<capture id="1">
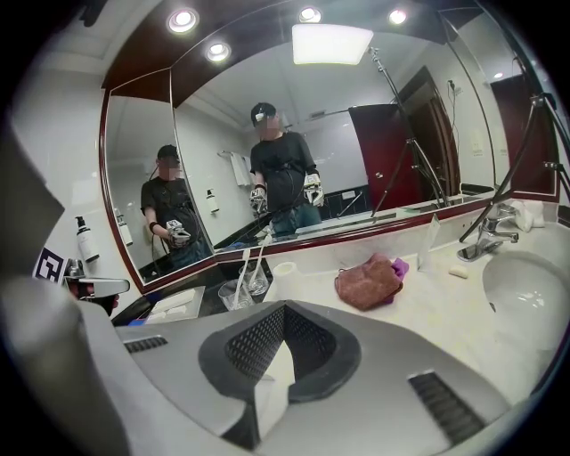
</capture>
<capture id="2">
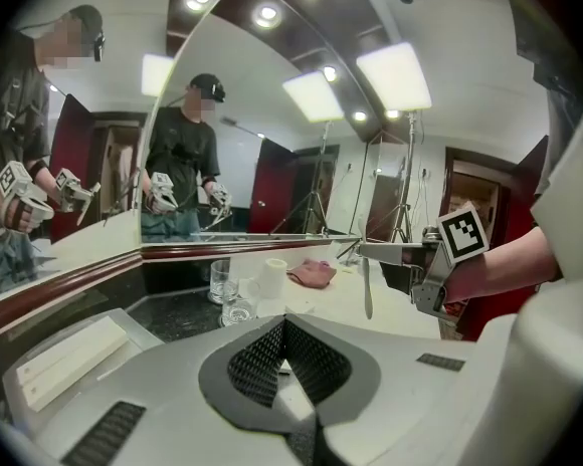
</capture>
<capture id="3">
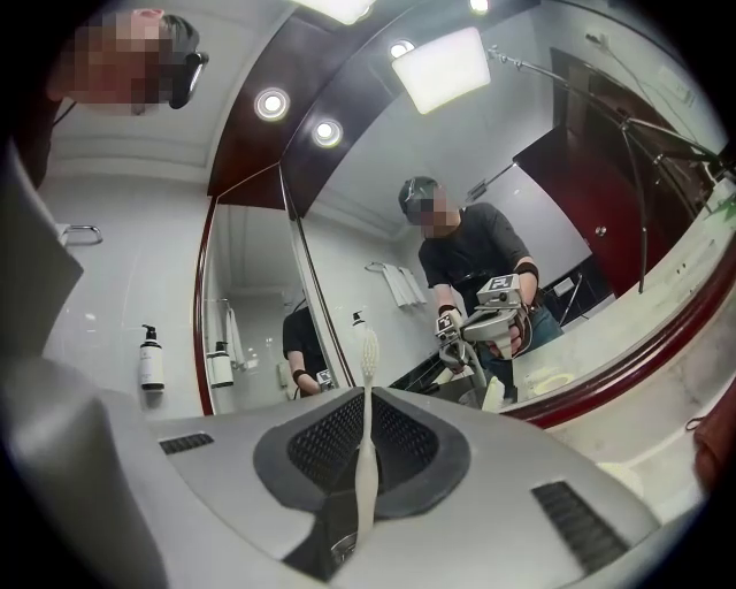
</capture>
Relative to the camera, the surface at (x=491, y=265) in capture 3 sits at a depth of 24.4 in.
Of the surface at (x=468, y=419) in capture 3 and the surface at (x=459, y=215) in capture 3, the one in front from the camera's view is the surface at (x=468, y=419) in capture 3.
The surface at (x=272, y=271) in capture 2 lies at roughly 16.0 in from the camera.
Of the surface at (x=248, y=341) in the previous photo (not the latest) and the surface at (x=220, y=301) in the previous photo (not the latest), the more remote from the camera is the surface at (x=220, y=301) in the previous photo (not the latest).
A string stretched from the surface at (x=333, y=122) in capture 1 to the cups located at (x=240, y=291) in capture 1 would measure 108.2 in.
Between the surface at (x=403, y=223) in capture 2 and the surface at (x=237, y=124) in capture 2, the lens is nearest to the surface at (x=403, y=223) in capture 2.
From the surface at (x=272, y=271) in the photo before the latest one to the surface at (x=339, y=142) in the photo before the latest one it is 78.4 in.
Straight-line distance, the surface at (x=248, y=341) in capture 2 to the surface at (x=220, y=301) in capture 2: 13.3 in.
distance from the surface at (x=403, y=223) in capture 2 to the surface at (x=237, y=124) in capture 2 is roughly 91.3 in
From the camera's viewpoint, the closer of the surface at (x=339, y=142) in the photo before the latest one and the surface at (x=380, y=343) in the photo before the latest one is the surface at (x=380, y=343) in the photo before the latest one.
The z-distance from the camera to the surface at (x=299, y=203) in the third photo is 36.0 in.
